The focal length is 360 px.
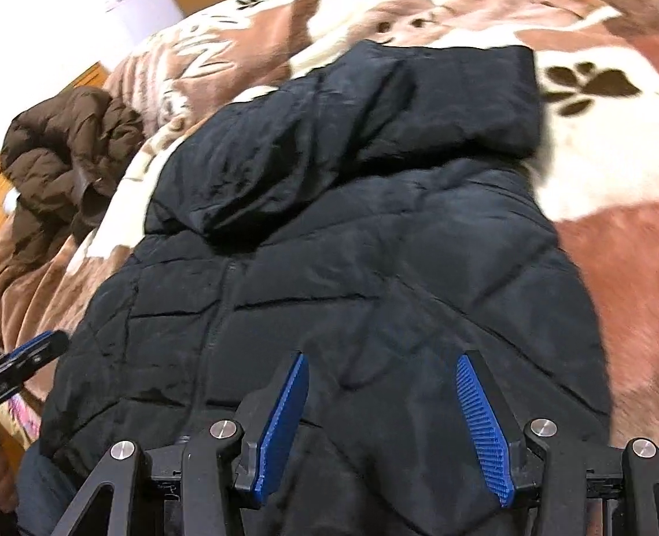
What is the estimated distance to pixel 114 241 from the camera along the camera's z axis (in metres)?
0.562

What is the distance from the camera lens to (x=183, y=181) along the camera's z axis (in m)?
0.406

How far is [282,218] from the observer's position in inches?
12.25

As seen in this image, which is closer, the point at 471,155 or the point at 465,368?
the point at 465,368

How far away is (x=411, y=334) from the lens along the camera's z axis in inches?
7.22

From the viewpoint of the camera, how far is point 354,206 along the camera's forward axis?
282mm

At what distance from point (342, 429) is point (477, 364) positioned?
0.092m

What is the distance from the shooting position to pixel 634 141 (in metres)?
0.212

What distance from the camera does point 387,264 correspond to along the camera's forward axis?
224mm

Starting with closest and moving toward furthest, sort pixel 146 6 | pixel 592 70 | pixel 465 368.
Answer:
pixel 465 368 → pixel 592 70 → pixel 146 6

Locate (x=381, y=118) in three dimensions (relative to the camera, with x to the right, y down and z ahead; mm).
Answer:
(43, -133, 294)

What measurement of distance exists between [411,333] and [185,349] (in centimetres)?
19.0

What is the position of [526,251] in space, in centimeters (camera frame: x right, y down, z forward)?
(10.8, -0.9, 17.4)

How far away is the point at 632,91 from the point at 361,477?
0.416m

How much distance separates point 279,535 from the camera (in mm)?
144

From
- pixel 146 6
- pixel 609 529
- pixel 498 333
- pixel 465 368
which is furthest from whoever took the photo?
pixel 146 6

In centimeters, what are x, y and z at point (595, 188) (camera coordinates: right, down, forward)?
(21.1, -6.6, 22.3)

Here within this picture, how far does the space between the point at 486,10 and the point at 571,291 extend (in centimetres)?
63.5

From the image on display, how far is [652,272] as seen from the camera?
0.156m

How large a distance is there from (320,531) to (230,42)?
0.882 meters

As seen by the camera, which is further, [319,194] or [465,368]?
[319,194]

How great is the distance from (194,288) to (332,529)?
0.247 meters

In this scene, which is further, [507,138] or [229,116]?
[229,116]
